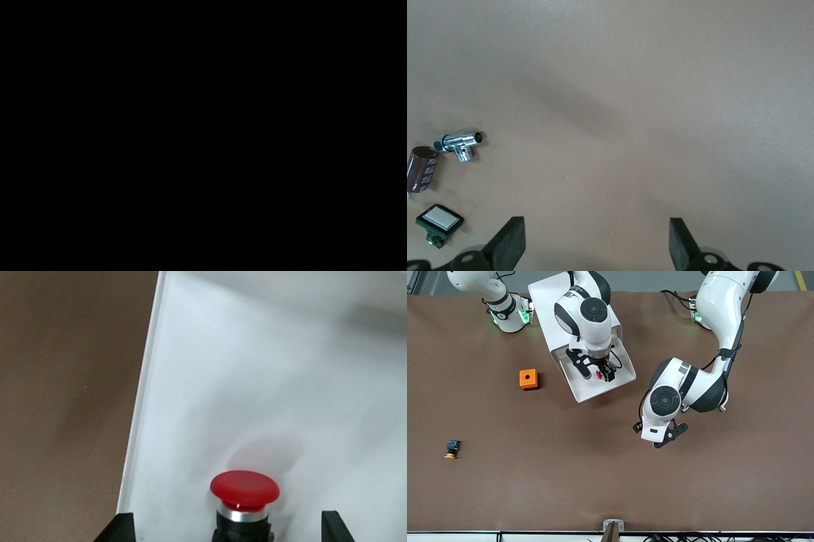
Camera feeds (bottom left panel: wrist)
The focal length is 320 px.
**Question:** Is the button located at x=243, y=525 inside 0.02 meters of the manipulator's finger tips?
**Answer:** yes

